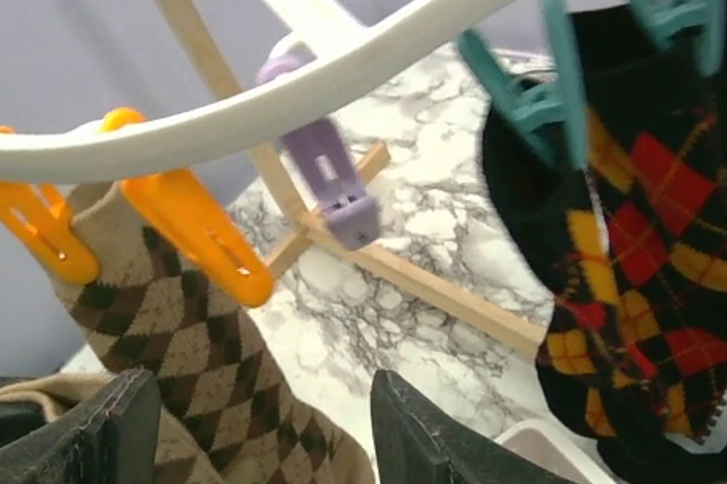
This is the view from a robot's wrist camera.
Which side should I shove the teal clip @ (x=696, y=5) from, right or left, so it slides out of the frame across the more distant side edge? right
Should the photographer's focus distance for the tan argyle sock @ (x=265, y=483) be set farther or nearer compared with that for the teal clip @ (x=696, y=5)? farther
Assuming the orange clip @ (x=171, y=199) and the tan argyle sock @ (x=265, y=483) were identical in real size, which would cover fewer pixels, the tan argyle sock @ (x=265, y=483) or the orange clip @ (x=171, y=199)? the tan argyle sock
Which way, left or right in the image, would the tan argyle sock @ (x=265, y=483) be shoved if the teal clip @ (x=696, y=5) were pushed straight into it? left
